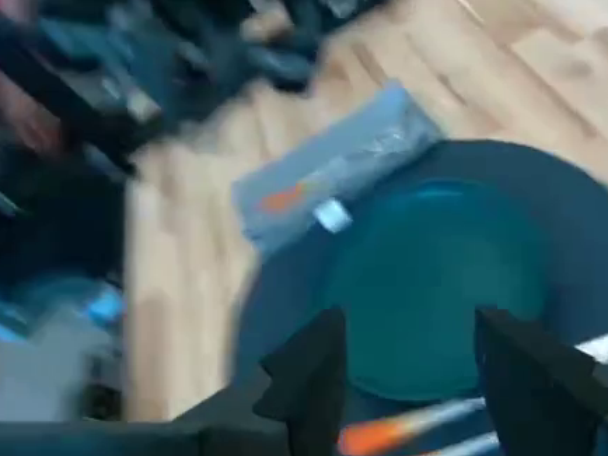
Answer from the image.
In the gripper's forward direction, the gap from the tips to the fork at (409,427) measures 7.1 in.
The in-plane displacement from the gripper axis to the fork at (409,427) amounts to 0.8 in to the right and 7.6 in down.
